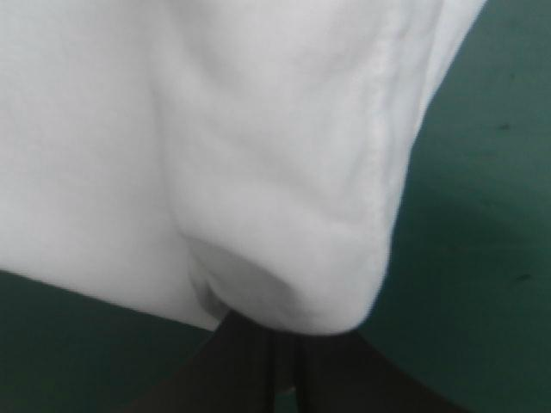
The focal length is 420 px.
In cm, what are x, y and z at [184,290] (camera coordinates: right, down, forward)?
(-2.5, 2.8, 11.6)

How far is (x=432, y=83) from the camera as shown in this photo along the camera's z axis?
0.095 m

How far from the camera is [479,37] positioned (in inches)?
3.74

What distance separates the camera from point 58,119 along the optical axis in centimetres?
10.6

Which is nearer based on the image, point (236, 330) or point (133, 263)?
point (236, 330)

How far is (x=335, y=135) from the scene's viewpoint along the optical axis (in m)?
0.092

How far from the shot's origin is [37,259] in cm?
11.4

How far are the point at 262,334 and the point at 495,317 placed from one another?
0.226 ft

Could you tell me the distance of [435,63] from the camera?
0.093m

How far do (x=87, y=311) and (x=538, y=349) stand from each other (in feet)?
0.433

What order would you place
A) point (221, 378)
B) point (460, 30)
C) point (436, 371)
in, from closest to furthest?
point (221, 378), point (460, 30), point (436, 371)

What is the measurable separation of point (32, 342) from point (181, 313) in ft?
0.208

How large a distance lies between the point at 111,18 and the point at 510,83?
0.092 meters

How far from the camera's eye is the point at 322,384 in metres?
0.066

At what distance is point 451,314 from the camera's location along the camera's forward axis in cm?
11.7

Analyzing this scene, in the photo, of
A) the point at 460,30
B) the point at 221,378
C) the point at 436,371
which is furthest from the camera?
the point at 436,371

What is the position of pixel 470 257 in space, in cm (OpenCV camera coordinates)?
(5.1, 1.8, 11.1)

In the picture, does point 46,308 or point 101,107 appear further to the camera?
point 46,308

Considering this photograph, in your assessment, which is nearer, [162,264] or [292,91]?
[292,91]

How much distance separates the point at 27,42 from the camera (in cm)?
10.1

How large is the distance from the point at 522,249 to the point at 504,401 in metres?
0.048

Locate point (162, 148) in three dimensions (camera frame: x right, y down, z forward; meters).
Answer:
(-0.027, -0.009, 0.104)

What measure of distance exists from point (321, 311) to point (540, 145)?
6.4cm
